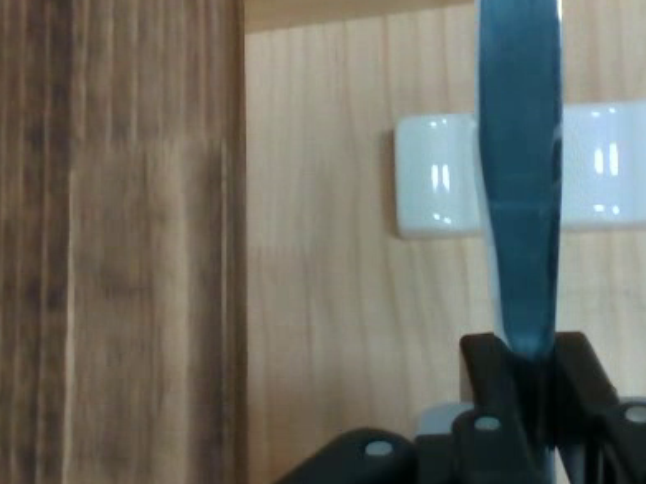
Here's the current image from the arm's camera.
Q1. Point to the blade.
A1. [521, 124]

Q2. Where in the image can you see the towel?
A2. The camera can't see the towel from here.

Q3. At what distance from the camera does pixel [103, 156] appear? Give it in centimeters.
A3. 30.0 centimetres

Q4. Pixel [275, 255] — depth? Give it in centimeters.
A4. 39.3 centimetres

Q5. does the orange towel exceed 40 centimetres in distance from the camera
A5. I can't answer that: there isn't an orange towel in the photo.

